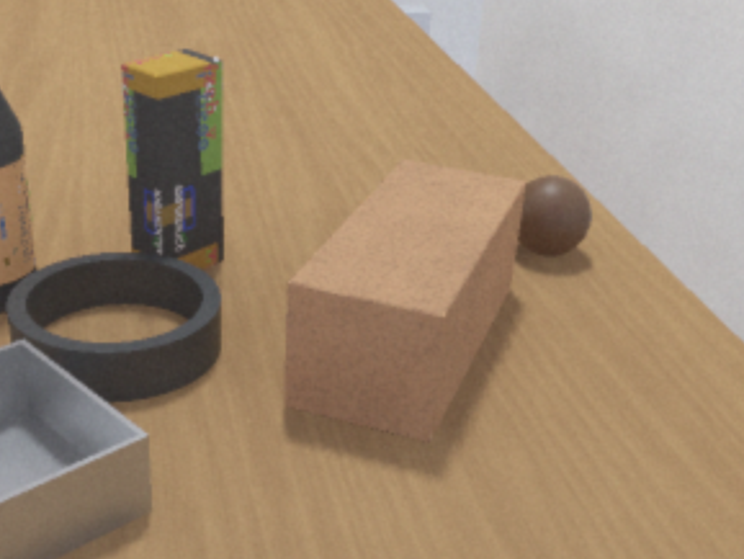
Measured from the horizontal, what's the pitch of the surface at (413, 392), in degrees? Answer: 90
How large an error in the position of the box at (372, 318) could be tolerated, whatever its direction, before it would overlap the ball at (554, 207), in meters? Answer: 0.030
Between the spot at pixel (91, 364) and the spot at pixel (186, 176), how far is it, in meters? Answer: 0.123
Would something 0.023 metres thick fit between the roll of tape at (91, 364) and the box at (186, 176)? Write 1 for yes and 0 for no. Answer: 0
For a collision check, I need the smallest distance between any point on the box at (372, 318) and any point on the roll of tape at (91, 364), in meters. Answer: 0.041
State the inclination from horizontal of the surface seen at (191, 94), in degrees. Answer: 90
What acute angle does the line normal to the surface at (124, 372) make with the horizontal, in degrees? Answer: 0
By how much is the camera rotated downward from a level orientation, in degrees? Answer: 27
